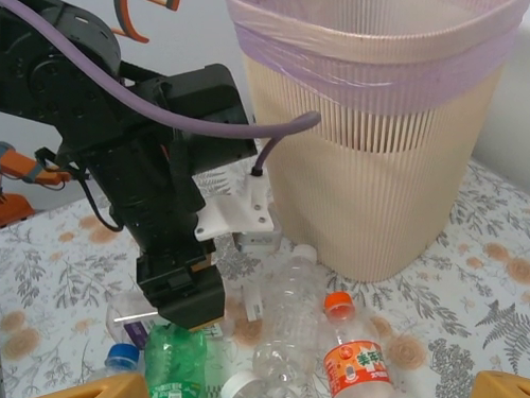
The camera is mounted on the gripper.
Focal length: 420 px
If horizontal pixel positions are counted from the image's right edge, is the cap at pixel <246, 377>'s value smaller or larger than the gripper's? Larger
If every pixel's y were replaced by height minus y, which side would the beige bin at pixel <396, 66> land on, left or right? Right
